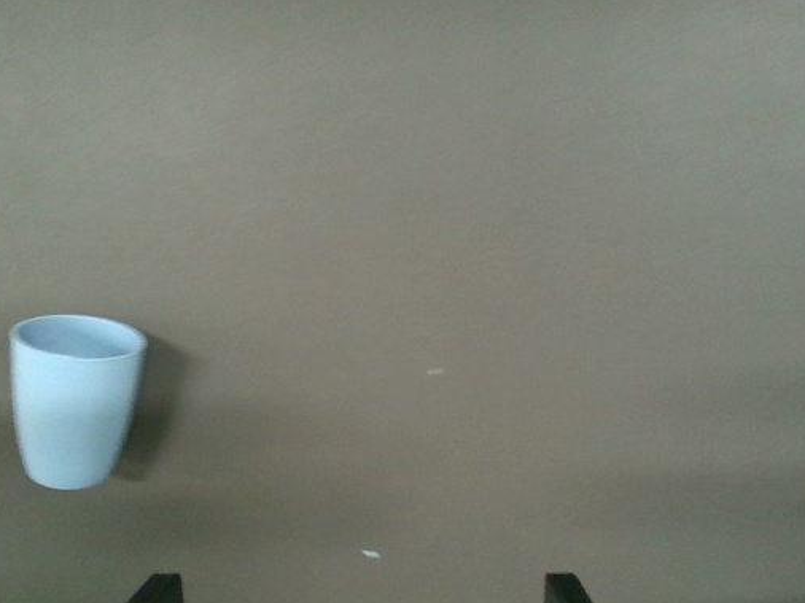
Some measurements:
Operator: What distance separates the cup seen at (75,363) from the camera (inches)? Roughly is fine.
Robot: Approx. 15 in.
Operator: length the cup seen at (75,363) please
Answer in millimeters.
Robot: Approx. 120 mm.
